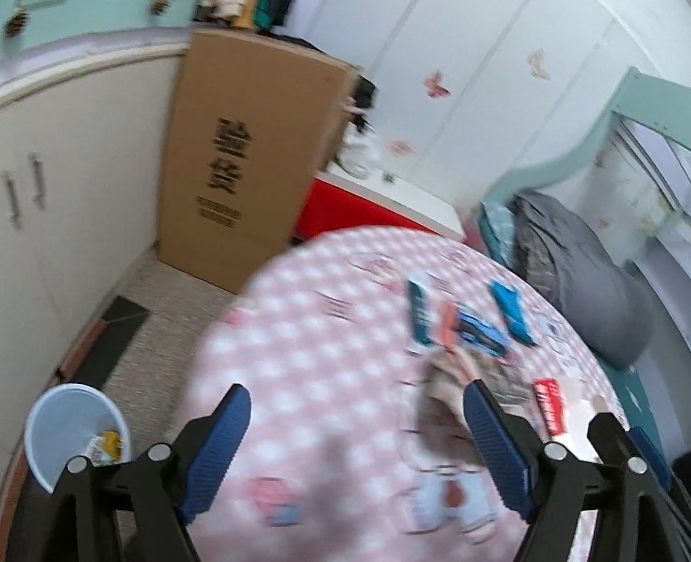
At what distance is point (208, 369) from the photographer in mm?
171

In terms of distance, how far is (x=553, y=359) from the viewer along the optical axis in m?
0.332

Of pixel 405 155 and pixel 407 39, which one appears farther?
pixel 405 155

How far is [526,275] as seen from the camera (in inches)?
40.28

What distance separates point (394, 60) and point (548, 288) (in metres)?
1.103

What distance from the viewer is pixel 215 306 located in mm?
1027

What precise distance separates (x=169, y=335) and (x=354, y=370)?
2.862ft

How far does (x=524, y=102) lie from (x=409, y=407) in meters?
1.495

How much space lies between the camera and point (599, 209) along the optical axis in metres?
1.318

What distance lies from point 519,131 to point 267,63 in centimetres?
117.0

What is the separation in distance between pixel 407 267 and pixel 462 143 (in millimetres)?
1253

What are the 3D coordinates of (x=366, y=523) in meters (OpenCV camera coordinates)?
(0.010, 0.132, 0.137)

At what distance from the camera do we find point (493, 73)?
3.500ft

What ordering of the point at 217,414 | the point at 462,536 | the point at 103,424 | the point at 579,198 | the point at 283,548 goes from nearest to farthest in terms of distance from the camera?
the point at 217,414, the point at 283,548, the point at 462,536, the point at 103,424, the point at 579,198

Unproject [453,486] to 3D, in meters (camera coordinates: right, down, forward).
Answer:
(0.071, 0.136, 0.171)

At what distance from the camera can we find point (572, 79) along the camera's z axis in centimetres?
96.6

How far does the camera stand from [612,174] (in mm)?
1178

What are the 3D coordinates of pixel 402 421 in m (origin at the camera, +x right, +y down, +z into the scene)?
(0.038, 0.094, 0.196)

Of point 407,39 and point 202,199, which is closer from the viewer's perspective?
point 202,199

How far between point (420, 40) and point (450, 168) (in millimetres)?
635

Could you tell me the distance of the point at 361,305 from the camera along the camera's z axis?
10.30 inches

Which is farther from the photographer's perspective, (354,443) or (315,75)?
(315,75)

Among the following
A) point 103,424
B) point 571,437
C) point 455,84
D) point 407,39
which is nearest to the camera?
point 571,437
